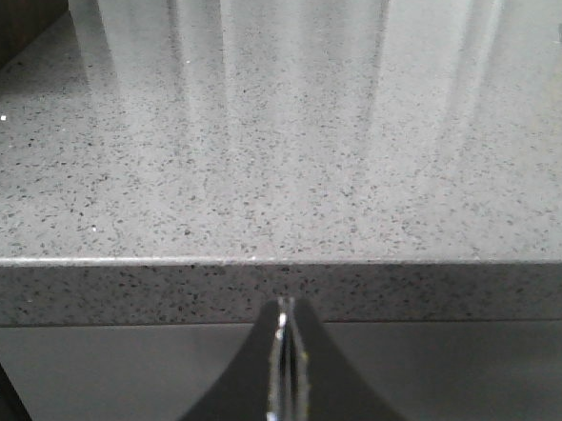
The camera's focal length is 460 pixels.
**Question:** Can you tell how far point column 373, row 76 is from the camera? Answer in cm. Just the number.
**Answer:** 36.0

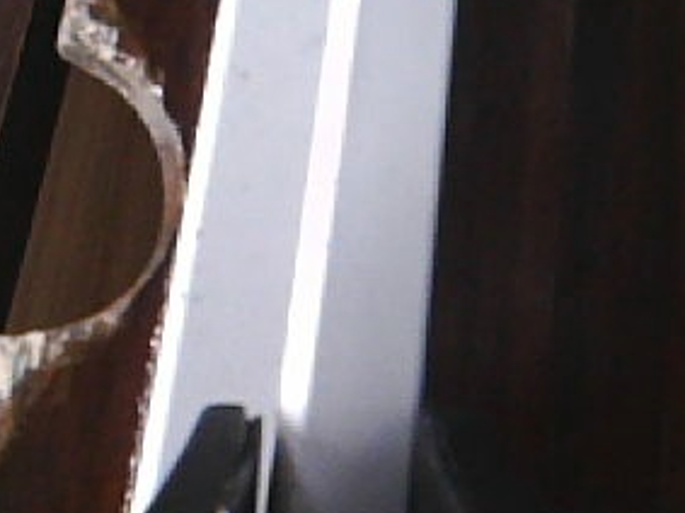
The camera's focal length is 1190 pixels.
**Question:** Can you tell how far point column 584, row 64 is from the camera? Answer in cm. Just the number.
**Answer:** 26.7

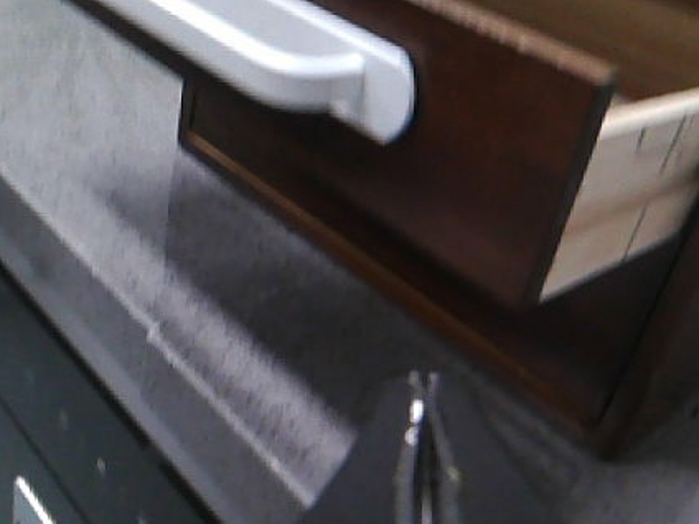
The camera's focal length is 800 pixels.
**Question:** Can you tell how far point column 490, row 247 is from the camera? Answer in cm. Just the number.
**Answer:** 24.4

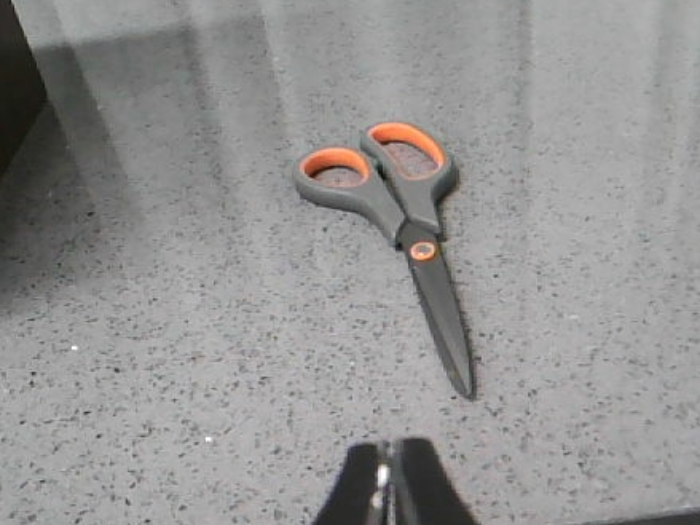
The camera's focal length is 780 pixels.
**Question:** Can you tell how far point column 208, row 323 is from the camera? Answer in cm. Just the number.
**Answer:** 33.1

